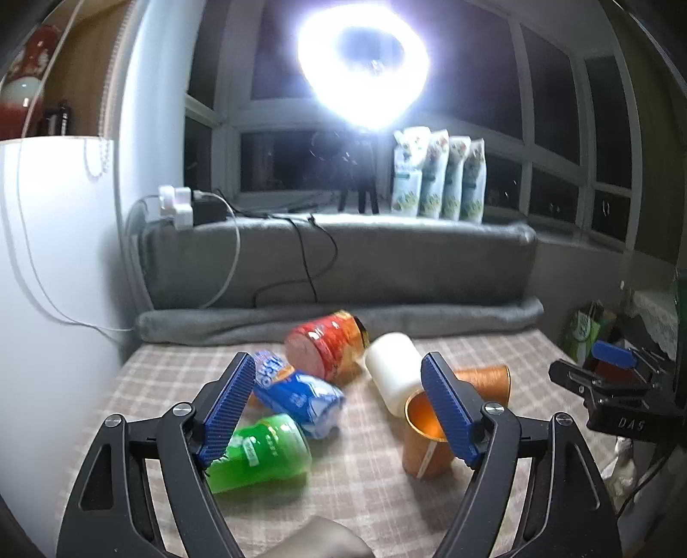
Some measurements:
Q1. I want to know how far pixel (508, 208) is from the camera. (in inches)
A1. around 49.0 in

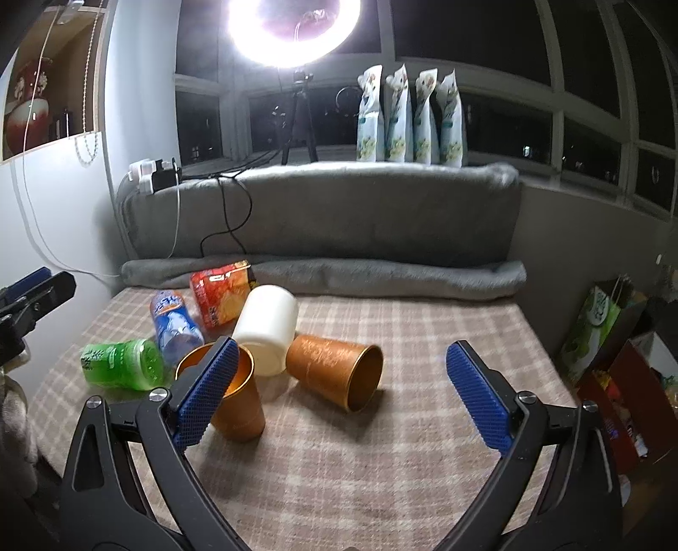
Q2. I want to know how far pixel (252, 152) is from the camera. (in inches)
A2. around 44.9 in

